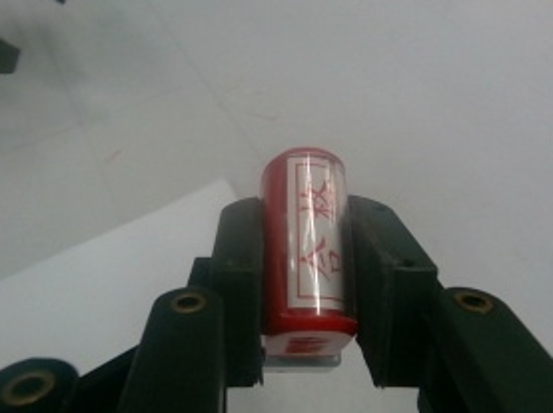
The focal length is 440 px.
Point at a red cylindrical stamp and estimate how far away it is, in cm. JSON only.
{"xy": [308, 320], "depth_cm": 8.4}
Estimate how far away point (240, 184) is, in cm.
26.3
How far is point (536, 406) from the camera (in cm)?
5.0
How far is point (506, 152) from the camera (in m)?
0.270
